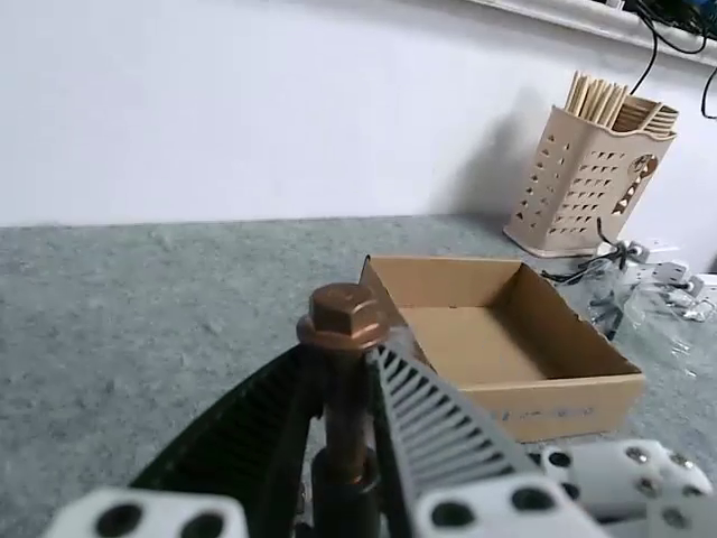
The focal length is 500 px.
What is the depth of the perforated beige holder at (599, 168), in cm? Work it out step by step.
Physical size ≈ 14.9 cm
Edges: (558, 256), (610, 130)
Apparent size = √((610 − 558)² + (256 − 130)²) = 136 px
Depth = focal length × physical size ÷ apparent size = 500 × 14.9 ÷ 136 = 54.8 cm
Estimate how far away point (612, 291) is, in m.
0.533
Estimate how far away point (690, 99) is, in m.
0.730
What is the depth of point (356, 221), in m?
0.556
